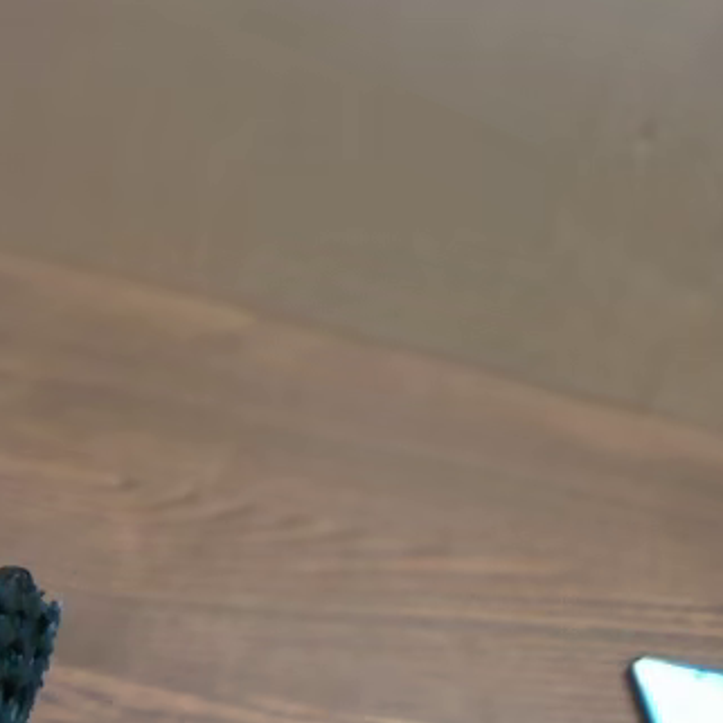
The gripper is lined up with the phone once it moves 14.0 cm right and 24.0 cm down.
Along where the gripper points, the separation between its tips and the phone is 17.8 cm.
